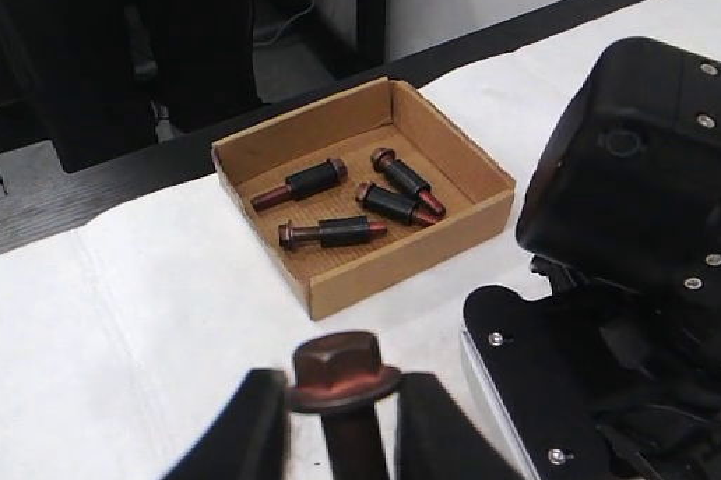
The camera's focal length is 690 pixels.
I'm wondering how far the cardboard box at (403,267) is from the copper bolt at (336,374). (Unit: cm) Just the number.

32.0

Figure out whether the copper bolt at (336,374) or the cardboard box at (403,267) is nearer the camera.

copper bolt

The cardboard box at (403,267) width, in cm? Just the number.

16.5

